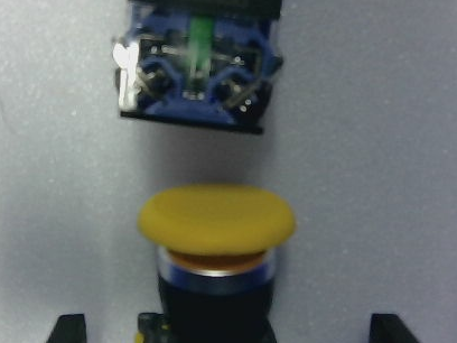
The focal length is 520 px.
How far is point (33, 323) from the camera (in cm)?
19.0
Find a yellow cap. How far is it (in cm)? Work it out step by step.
Position in the image: (196, 219)
Opposite edges: (138, 219), (294, 219)
Apparent span = 294 − 138 = 156 px
Actual span ≈ 4.7 cm
Distance = focal length × actual span ÷ apparent span = 520 × 4.7 ÷ 156 = 15.7 cm
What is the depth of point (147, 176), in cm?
17.9
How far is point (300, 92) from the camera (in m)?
0.175
